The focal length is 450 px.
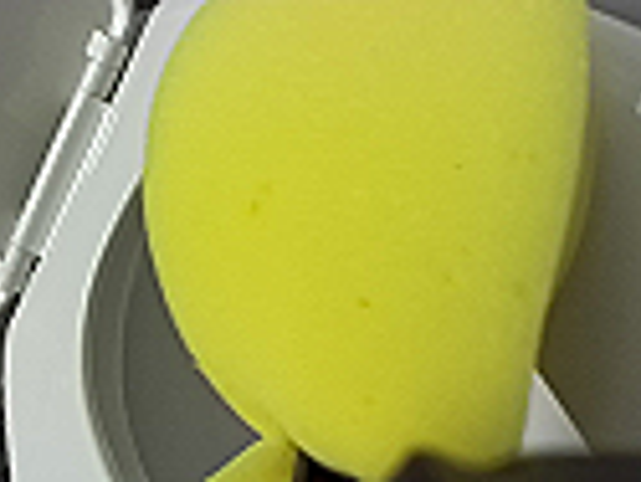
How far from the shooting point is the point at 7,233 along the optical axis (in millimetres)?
325

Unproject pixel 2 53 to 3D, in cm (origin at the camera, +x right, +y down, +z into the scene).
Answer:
(-22.0, -13.0, 29.1)

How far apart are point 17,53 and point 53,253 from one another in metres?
0.143

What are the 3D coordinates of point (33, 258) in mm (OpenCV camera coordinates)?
(-221, 14, 326)

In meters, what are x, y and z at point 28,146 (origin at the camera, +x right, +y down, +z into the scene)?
(-0.216, -0.070, 0.312)

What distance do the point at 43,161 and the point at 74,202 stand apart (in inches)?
1.62

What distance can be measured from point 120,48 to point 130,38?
1.1 centimetres

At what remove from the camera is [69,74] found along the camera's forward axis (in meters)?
0.310

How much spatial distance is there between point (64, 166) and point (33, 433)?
18.7cm

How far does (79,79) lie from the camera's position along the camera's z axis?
0.312 meters

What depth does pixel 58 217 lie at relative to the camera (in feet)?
1.044

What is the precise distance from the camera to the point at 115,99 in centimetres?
30.7

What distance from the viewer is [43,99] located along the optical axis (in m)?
0.308

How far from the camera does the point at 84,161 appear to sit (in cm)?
31.4

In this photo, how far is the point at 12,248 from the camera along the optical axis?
12.72 inches

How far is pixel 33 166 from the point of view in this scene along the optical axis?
0.318m
